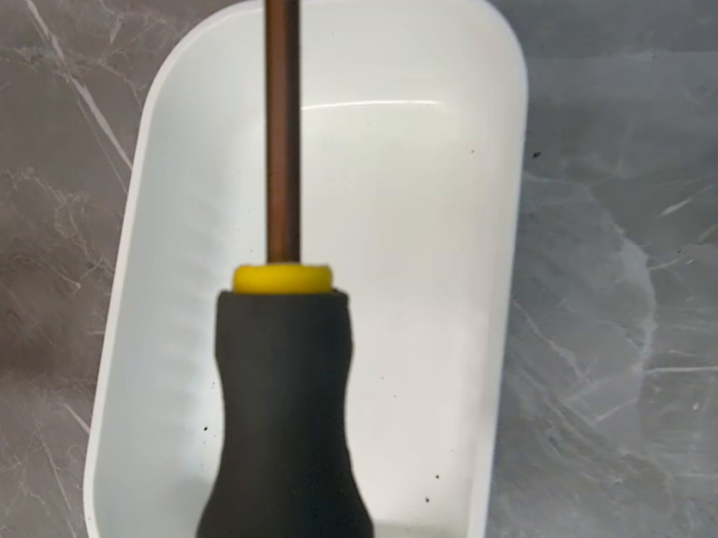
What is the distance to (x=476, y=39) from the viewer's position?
0.791ft

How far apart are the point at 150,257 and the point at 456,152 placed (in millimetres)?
152

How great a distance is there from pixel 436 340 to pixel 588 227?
0.079 meters

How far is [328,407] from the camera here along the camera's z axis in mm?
79

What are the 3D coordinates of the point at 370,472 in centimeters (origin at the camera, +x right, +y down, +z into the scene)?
(0.4, 8.9, 26.3)

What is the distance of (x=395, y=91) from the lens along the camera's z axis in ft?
0.978

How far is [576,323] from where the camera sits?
25.6 centimetres

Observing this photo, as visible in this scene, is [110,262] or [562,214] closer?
[562,214]

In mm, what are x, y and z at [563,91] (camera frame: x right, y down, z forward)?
(91, -73, 283)

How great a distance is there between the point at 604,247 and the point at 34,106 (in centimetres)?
35.9

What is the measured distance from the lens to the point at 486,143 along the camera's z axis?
0.921 ft

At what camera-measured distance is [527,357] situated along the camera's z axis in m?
0.258

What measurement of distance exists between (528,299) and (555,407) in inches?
1.79

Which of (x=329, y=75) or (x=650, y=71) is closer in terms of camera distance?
(x=650, y=71)

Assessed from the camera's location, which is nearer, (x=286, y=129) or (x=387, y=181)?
(x=286, y=129)

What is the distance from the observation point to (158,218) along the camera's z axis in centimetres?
27.4

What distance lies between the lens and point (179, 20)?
0.364m

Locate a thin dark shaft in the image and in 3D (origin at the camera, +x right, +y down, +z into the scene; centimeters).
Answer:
[283,131], at (-1.2, -1.9, 8.9)
